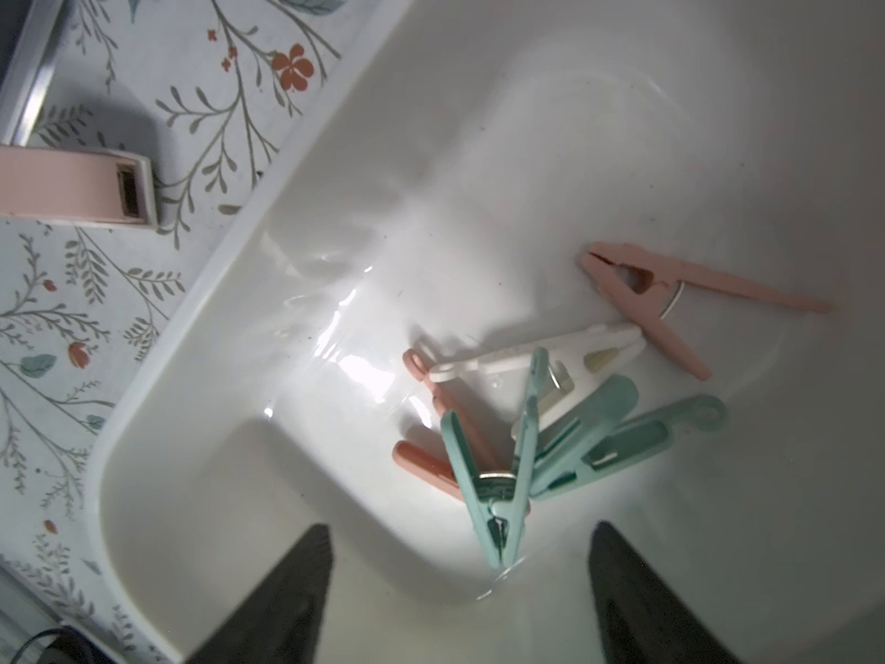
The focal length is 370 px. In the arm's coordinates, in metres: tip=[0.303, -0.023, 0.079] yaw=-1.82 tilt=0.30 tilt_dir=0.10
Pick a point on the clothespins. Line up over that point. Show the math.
Clothespins: at (526, 438)
Spot straight below the gripper: (470, 460)
Error right in the image: about 0.020 m
Error up in the image: about 0.008 m
Image right, in the arm's axes = (cos(yaw), sin(yaw)) = (cos(-1.82), sin(-1.82)) = (-0.247, -0.969)
Image up, in the arm's axes = (-sin(yaw), cos(yaw)) = (0.969, -0.247)
Move = error right * image right + error up * image up = 0.020 * (-0.247, -0.969) + 0.008 * (0.969, -0.247) = (0.003, -0.021) m
New position = tip + move = (0.303, -0.023) + (0.003, -0.021) = (0.306, -0.044) m
Distance to move = sqrt(0.003^2 + (-0.021)^2) = 0.021 m
Lined up to begin with (within 0.02 m)? 0.021 >= 0.02, so no
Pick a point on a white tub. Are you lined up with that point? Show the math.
White tub: at (503, 143)
Spot straight below the gripper: (470, 460)
Error right in the image: about 0.011 m
Error up in the image: about 0.104 m
Image right, in the arm's axes = (cos(yaw), sin(yaw)) = (cos(-1.82), sin(-1.82)) = (-0.247, -0.969)
Image up, in the arm's axes = (-sin(yaw), cos(yaw)) = (0.969, -0.247)
Move = error right * image right + error up * image up = 0.011 * (-0.247, -0.969) + 0.104 * (0.969, -0.247) = (0.098, -0.036) m
New position = tip + move = (0.303, -0.023) + (0.098, -0.036) = (0.401, -0.059) m
Distance to move = sqrt(0.098^2 + (-0.036)^2) = 0.104 m
Lined up (within 0.02 m)? 0.104 >= 0.02, so no
